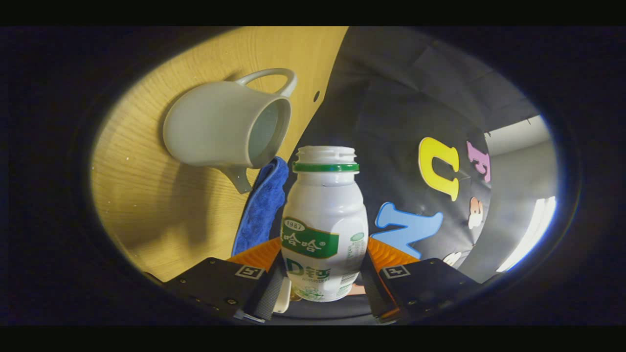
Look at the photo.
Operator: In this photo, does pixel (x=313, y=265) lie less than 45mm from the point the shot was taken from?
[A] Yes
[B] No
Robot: [B] No
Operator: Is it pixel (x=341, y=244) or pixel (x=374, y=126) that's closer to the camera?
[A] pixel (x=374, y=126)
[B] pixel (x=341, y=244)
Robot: [B] pixel (x=341, y=244)
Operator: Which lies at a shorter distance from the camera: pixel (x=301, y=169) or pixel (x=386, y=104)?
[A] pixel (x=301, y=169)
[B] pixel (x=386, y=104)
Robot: [A] pixel (x=301, y=169)
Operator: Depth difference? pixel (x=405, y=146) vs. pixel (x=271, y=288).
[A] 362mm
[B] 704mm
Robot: [A] 362mm
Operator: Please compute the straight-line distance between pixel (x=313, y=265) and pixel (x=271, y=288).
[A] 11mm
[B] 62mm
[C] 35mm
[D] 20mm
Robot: [C] 35mm
